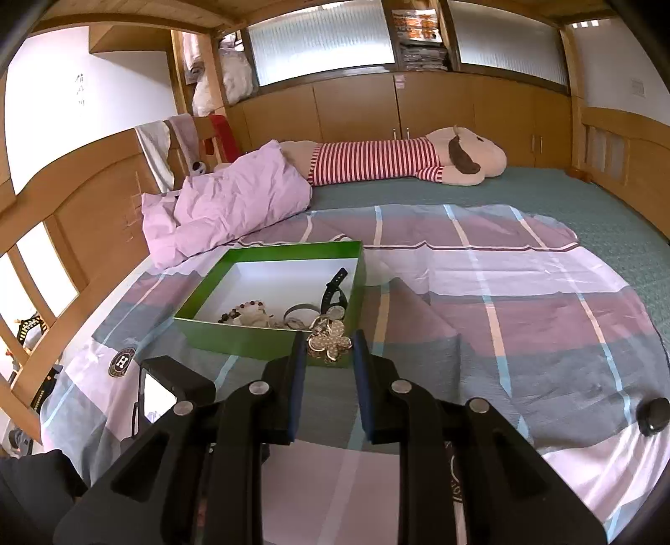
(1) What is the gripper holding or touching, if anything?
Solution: A flower-shaped jewelry piece
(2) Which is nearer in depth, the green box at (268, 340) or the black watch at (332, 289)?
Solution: the green box
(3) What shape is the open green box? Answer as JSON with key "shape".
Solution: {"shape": "rectangular"}
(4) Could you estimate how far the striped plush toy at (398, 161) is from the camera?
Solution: ~36.2 inches
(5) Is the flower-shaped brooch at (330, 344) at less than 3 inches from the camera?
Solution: no
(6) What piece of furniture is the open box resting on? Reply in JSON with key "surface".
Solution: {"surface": "bed"}
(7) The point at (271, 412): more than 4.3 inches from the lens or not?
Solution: no
